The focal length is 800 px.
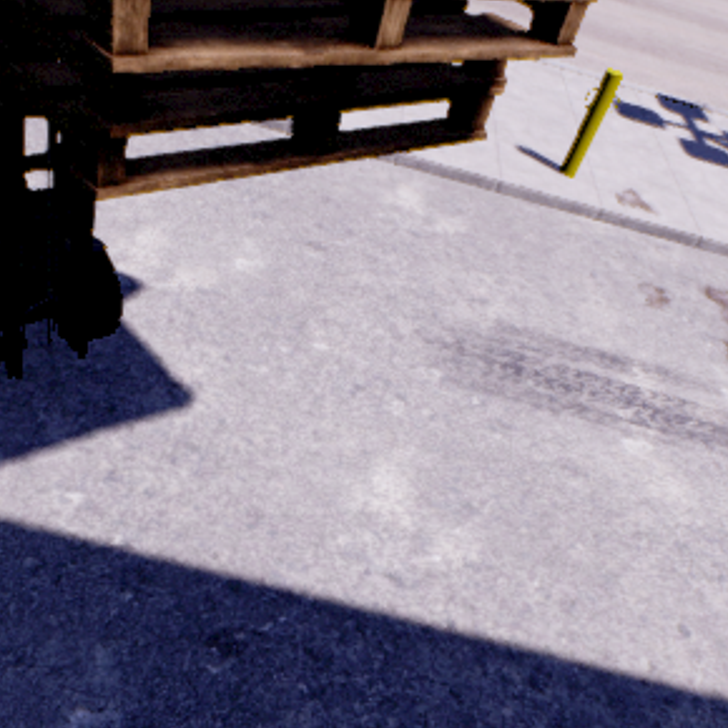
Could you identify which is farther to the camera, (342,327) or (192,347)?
(342,327)

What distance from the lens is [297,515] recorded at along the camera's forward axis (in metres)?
5.21

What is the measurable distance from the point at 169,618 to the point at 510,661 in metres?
2.08

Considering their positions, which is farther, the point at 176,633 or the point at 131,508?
the point at 131,508

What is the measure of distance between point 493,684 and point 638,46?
53.8ft

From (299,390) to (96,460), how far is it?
1.77 meters

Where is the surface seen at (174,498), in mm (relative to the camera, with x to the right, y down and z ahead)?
(-1233, 876, 5027)

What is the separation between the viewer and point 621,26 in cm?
1914

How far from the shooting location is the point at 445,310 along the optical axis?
7.83m

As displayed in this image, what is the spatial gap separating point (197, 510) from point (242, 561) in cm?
48

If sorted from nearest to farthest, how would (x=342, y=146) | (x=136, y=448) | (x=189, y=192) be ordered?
(x=342, y=146), (x=136, y=448), (x=189, y=192)

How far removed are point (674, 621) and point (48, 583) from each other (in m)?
4.07

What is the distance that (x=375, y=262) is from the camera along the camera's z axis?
818cm

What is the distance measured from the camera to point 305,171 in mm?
9337

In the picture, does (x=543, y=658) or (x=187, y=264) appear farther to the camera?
(x=187, y=264)

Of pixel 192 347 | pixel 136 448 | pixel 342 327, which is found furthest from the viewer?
pixel 342 327

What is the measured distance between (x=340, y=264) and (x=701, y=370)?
3.62 metres

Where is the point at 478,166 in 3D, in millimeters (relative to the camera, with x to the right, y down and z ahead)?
(1283, -2219, 10346)

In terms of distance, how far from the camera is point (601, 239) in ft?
32.9

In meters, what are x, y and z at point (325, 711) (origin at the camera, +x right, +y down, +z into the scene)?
(-0.21, 1.89, 4.11)

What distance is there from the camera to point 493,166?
1047 centimetres

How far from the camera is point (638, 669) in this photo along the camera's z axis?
5.01m

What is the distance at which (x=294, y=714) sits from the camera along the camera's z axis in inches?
159
